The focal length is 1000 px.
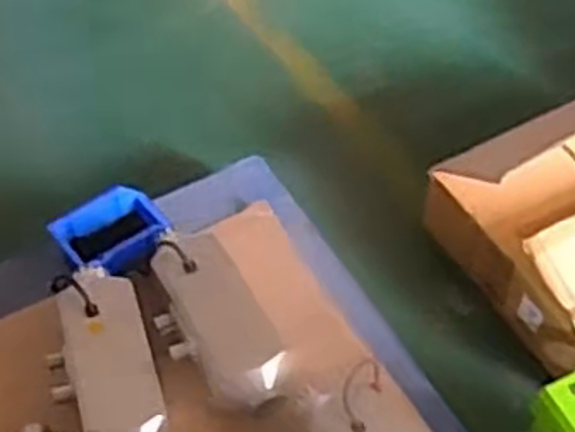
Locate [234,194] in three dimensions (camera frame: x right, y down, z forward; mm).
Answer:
(-92, -36, 1748)

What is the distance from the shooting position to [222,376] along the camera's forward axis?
4.712ft

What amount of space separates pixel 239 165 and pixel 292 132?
0.136 metres

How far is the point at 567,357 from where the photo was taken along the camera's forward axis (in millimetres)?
1575

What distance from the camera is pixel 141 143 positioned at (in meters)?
1.903

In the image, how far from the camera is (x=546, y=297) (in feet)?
5.174

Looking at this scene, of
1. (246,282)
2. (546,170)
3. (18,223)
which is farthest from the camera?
(18,223)

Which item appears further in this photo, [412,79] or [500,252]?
[412,79]

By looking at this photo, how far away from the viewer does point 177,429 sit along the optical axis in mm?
1433

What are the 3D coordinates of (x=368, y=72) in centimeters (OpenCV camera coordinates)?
(16.1, -28.3, 202.1)

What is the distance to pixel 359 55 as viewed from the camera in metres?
2.109

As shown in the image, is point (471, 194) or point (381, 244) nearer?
point (471, 194)

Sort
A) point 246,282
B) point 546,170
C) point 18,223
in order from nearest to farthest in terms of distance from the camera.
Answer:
point 246,282 → point 546,170 → point 18,223

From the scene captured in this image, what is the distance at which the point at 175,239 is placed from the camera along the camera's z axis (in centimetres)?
152.5

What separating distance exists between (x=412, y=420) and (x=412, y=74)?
0.801m

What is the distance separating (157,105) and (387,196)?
472mm

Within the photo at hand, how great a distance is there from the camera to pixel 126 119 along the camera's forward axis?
192.5 cm

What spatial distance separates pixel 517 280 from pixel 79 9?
1014 mm

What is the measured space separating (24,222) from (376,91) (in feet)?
2.273

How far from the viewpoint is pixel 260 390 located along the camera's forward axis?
4.687 feet

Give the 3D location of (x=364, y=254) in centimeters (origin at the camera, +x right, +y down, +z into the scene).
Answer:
(14.6, 7.4, 188.6)

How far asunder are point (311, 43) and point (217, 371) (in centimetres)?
103.3
